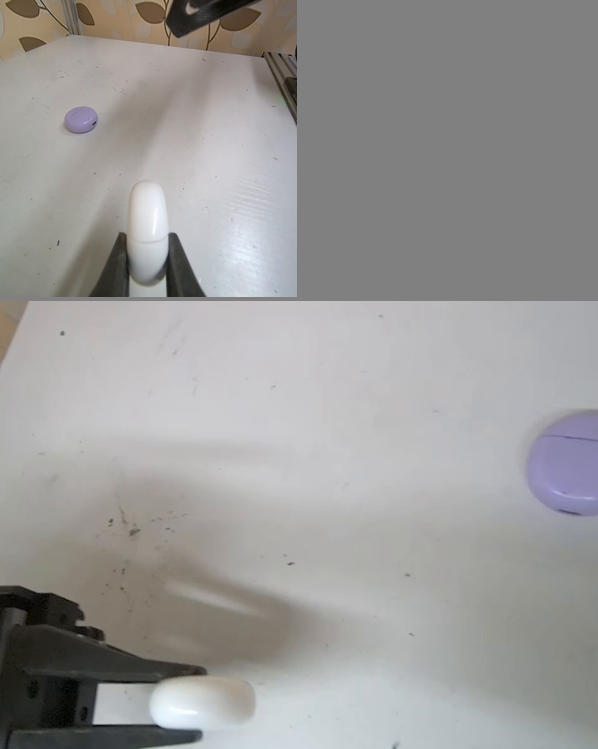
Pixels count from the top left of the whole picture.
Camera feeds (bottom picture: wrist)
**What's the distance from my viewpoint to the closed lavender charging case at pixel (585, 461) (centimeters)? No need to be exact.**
Looks like 21 cm.

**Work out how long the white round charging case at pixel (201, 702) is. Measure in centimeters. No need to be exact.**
around 5 cm

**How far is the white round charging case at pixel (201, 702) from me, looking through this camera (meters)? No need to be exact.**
0.19 m from the camera.

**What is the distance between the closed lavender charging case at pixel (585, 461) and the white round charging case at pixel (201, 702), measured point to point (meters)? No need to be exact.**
Best guess: 0.21 m.

